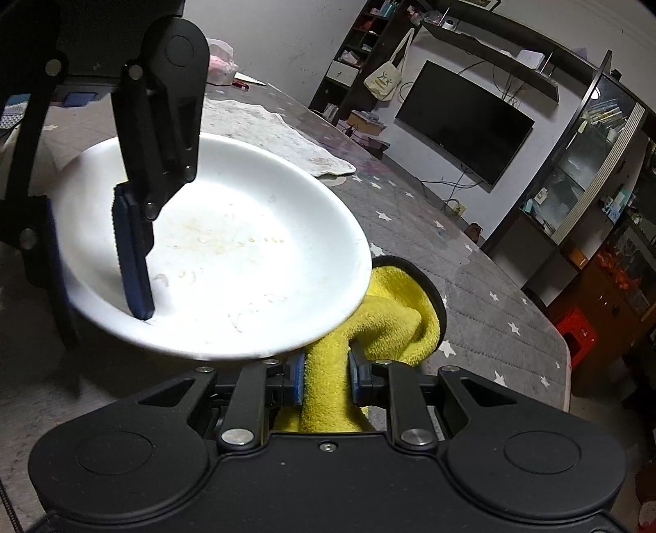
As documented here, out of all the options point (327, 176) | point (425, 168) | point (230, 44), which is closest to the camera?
point (327, 176)

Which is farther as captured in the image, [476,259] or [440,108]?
[440,108]

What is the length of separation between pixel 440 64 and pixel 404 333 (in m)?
2.695

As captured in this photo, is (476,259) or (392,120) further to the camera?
(392,120)

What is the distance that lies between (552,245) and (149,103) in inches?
77.66

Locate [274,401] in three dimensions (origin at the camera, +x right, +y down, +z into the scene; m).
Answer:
(-0.017, 0.042, 0.093)

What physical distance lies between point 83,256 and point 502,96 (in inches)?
100.03

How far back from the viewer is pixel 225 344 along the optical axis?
4.61 inches

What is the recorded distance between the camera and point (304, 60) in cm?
214.1

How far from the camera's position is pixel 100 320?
9.6 centimetres

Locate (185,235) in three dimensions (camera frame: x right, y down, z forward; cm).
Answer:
(-10.1, -2.6, 20.3)

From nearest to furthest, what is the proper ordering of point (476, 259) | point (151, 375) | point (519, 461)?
point (519, 461) < point (151, 375) < point (476, 259)

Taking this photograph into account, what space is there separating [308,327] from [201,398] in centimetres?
6.8

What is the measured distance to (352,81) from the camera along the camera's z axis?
2239 millimetres

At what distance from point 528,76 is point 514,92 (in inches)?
8.61

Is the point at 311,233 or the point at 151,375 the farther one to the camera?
the point at 311,233

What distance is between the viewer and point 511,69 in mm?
1569

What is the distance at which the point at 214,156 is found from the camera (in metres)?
0.254

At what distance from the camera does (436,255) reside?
39.8 centimetres

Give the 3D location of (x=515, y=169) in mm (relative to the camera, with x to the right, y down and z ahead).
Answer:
(1367, -744, 1834)

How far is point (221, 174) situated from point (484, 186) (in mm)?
2256

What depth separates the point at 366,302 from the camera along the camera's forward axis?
0.168 meters

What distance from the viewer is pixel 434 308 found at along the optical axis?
21.4 centimetres
